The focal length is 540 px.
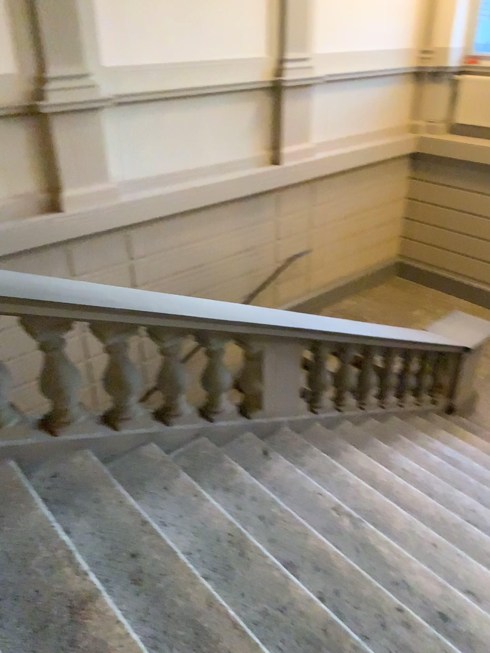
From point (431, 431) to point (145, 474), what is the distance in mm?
2876

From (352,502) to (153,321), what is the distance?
59.2 inches

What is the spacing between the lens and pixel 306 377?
3.83m

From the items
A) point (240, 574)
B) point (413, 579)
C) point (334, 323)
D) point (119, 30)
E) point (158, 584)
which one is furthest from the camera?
point (119, 30)

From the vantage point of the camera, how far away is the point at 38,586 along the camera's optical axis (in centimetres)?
177

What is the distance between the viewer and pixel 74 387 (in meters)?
2.40

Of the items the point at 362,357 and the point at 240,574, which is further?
the point at 362,357

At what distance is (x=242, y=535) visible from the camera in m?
2.35

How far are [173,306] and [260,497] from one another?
3.43 ft

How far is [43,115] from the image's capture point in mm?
4461

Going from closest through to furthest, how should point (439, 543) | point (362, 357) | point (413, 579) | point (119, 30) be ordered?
point (413, 579)
point (439, 543)
point (362, 357)
point (119, 30)

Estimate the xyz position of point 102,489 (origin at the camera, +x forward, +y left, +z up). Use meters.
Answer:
(2.32, 0.61, -0.73)

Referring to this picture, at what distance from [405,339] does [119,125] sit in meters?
3.04

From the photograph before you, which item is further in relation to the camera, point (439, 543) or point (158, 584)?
point (439, 543)

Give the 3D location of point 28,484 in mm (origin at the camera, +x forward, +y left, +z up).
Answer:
(2164, 864, -662)

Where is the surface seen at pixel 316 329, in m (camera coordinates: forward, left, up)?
(3.27, -0.44, -0.06)

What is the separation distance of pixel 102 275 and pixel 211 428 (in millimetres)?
2291

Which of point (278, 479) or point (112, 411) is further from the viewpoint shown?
point (278, 479)

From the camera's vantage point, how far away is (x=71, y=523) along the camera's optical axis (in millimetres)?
2154

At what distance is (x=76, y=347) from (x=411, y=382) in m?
3.05

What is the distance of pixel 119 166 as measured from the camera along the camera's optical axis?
4824 mm

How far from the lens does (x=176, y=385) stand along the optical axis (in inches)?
115

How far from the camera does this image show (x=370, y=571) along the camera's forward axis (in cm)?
242
